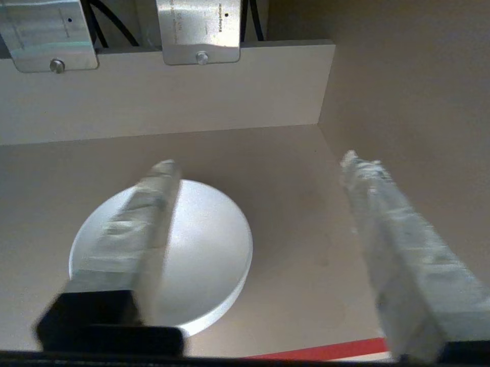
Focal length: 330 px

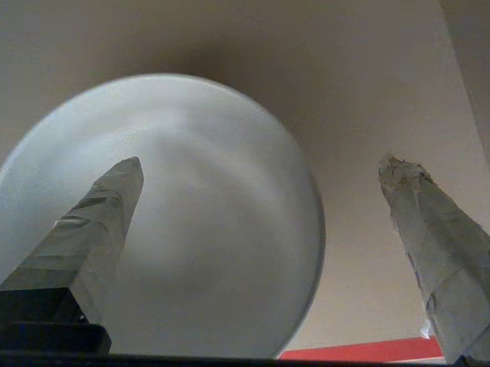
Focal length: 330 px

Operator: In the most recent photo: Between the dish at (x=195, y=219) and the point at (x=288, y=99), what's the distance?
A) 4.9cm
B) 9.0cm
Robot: B)
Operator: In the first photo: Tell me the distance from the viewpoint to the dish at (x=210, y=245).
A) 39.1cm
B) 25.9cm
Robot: B)
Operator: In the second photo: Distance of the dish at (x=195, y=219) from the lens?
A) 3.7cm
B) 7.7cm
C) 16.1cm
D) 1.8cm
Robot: C)
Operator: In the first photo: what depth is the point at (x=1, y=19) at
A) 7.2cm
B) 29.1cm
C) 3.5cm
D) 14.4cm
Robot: B)
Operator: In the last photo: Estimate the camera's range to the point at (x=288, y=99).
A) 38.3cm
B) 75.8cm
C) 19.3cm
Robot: C)
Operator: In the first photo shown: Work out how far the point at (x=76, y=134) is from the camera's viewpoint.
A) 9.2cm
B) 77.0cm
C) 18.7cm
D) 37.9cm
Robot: D)
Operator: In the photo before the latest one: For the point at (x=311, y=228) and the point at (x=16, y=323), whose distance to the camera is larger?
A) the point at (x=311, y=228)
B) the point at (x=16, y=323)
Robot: A)
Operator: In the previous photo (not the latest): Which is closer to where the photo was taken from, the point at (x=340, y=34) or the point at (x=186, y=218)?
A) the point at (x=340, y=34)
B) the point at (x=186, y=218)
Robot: B)
